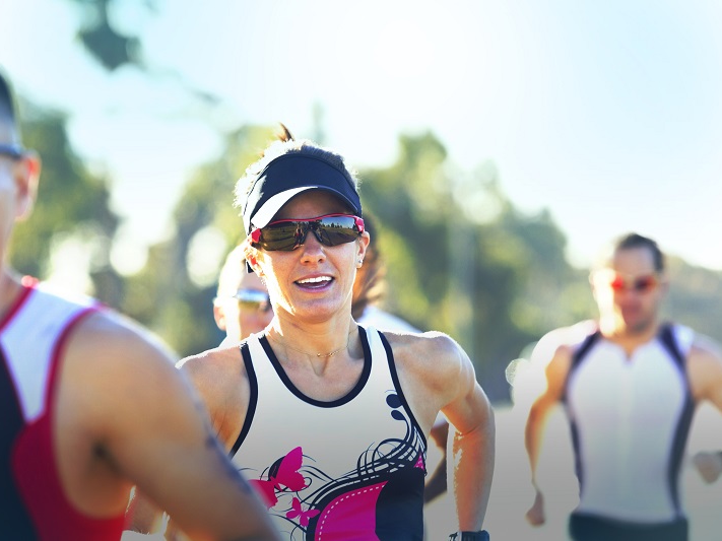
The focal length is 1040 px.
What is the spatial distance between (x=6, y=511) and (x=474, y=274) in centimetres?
4590

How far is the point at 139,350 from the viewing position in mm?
2167

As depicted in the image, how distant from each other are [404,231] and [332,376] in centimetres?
4302

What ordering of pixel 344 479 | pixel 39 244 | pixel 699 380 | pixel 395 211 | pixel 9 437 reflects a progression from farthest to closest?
pixel 395 211 > pixel 39 244 > pixel 699 380 > pixel 344 479 > pixel 9 437

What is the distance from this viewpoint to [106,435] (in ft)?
7.00

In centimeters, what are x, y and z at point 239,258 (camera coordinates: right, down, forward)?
(-62, -6, 531)

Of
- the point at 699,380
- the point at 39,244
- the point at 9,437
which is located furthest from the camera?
the point at 39,244

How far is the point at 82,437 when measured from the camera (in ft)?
6.95

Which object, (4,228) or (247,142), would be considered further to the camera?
(247,142)

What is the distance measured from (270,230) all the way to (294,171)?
0.24 meters

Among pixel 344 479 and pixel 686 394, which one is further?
pixel 686 394

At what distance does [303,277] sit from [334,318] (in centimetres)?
19

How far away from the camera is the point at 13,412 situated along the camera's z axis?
2.08 m

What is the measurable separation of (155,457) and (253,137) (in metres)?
37.5

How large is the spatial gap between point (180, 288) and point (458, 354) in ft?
122

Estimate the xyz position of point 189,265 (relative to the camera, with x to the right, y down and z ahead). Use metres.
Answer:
(-6.80, -0.20, 41.31)

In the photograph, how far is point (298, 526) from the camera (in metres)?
3.56

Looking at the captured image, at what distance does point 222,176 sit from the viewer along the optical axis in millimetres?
42732

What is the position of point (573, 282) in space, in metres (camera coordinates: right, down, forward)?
(13.06, 0.75, 64.52)

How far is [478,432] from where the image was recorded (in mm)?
4324

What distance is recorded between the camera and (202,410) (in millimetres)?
2267

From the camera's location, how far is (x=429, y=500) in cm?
532

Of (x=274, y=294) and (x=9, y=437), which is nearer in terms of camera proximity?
(x=9, y=437)
